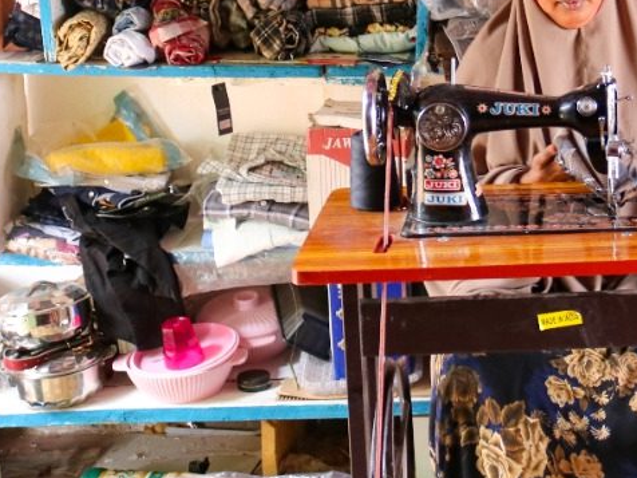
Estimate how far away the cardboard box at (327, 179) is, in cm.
408.2
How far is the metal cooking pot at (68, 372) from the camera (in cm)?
417.6
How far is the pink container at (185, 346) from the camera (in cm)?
419.9
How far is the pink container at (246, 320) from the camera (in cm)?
440.2
